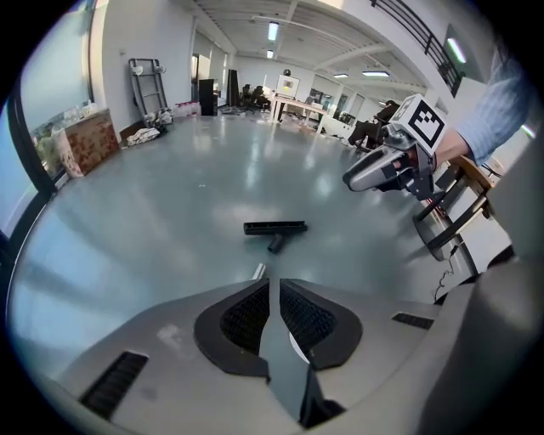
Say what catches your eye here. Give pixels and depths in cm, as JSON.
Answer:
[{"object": "nozzle", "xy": [274, 228], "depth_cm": 47.6}]

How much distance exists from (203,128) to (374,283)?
2141mm

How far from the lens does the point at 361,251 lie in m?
0.548

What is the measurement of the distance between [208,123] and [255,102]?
162.39 inches

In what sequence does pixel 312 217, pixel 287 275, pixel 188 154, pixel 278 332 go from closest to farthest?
pixel 278 332 → pixel 287 275 → pixel 312 217 → pixel 188 154

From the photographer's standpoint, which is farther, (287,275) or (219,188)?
(219,188)

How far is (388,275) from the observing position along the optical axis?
1.584 feet

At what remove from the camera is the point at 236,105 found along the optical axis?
4.829 metres

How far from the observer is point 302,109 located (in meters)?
5.581

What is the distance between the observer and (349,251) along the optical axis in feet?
1.779

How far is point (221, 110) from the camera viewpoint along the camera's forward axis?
3.570 meters

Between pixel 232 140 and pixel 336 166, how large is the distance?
42.52 inches

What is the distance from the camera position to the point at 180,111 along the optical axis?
186.0 centimetres

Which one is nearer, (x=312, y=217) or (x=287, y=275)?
(x=287, y=275)

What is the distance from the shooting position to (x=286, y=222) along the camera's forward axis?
51.7 centimetres

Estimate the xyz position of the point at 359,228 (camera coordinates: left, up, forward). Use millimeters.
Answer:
(-471, -71, 654)

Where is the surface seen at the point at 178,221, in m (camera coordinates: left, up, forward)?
(0.410, -0.024, 0.466)

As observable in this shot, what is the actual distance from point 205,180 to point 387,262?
1.091 meters
